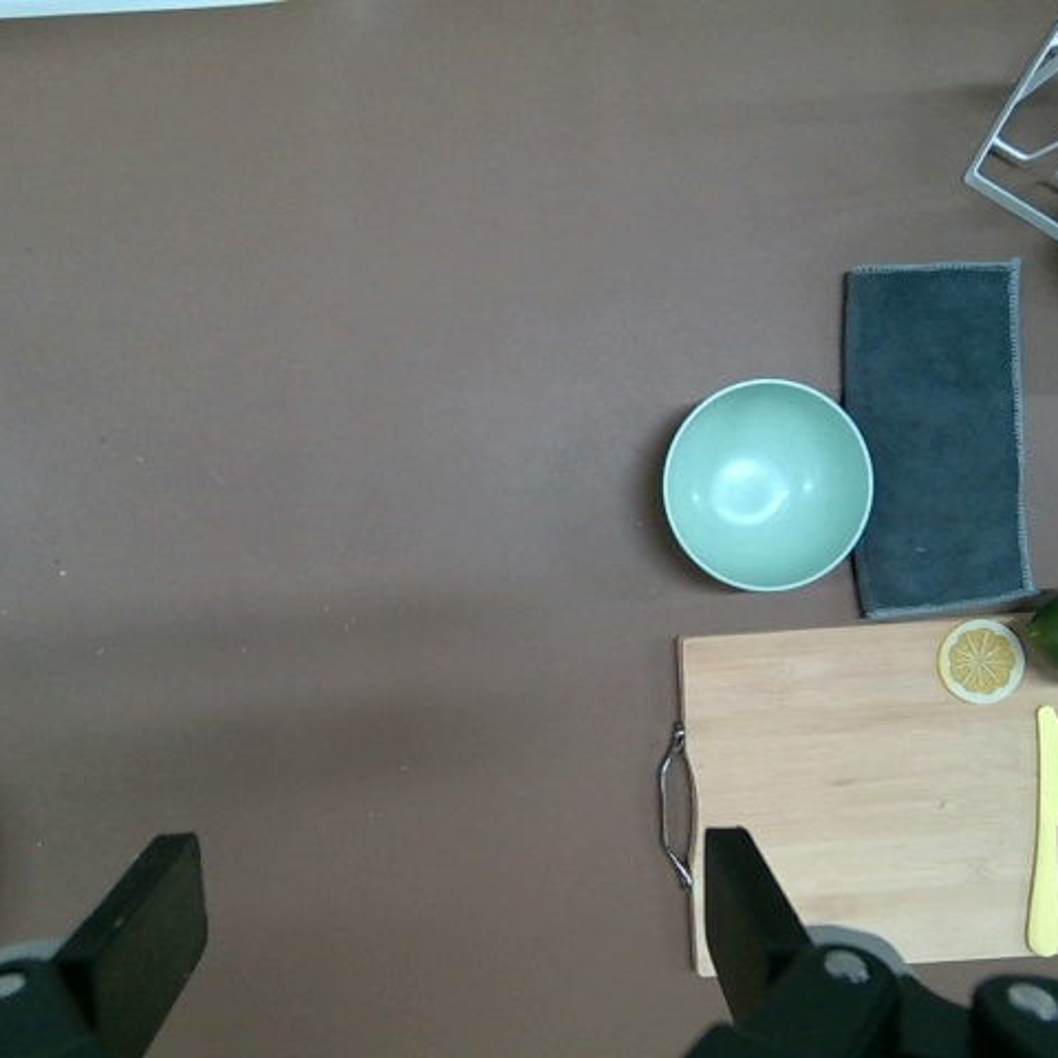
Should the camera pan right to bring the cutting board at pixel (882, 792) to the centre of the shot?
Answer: yes
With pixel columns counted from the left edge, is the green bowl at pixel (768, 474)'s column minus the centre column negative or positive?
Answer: positive
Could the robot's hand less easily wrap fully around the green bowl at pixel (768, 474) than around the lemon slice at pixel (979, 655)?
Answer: yes
